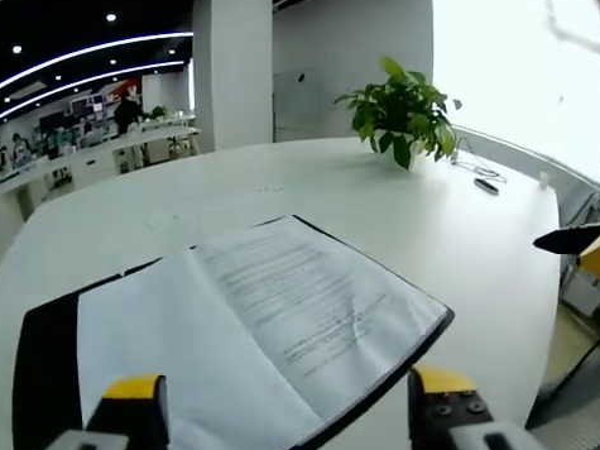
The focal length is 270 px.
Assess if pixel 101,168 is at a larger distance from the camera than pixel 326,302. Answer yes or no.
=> yes
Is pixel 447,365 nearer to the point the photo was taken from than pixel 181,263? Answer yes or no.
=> yes
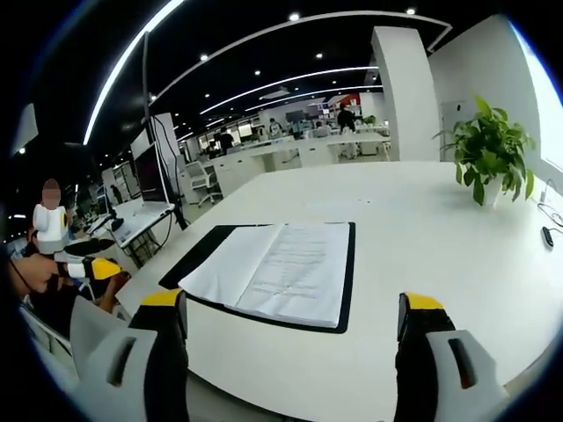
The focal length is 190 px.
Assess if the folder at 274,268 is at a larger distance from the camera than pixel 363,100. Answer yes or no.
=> no
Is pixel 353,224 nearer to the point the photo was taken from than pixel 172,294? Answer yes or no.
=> no
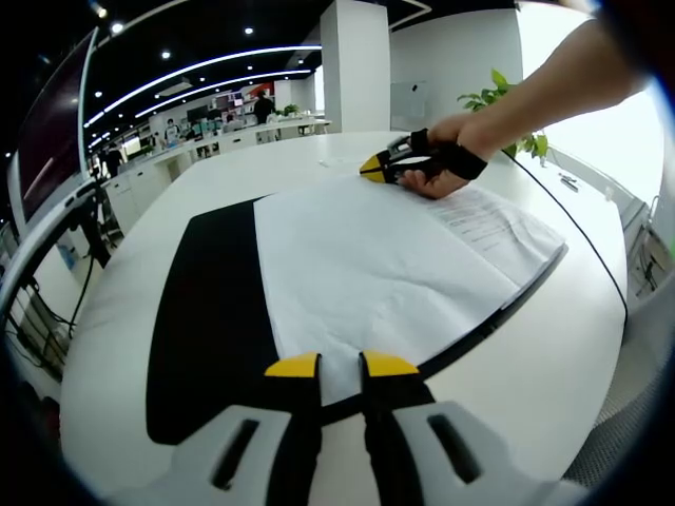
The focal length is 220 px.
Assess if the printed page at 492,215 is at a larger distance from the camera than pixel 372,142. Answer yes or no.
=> no
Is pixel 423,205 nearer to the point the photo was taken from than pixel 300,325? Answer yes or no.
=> no
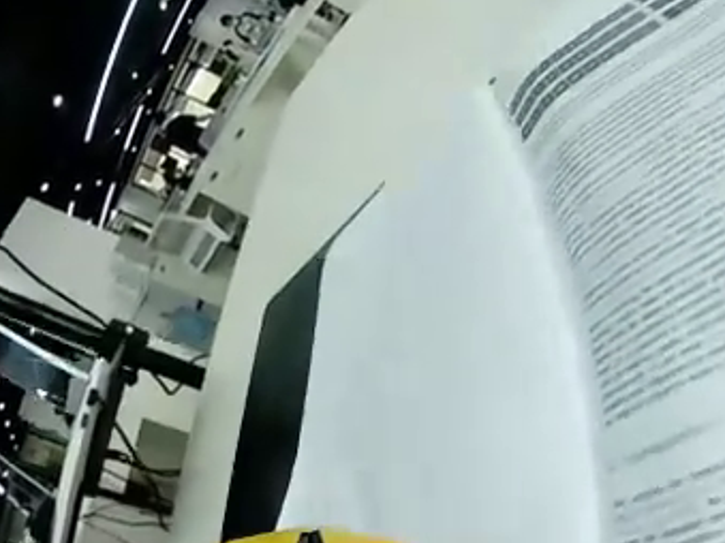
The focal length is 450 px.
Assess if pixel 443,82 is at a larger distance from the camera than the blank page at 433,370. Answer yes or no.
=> yes
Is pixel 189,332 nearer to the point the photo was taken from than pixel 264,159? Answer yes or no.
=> no
